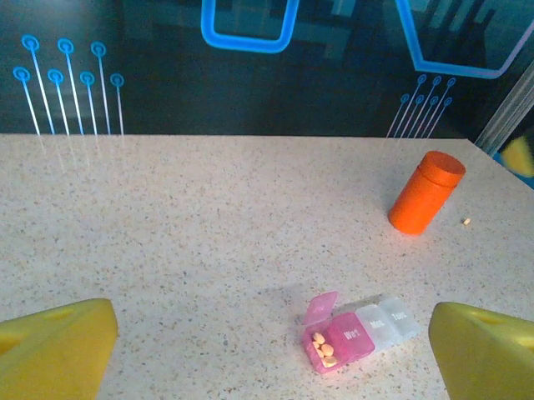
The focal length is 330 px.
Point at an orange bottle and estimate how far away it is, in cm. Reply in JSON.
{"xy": [438, 174], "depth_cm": 38.7}
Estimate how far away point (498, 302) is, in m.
0.389
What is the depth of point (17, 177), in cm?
39.0
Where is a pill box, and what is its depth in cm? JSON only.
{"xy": [344, 332], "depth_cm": 29.4}
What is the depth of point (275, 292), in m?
0.340
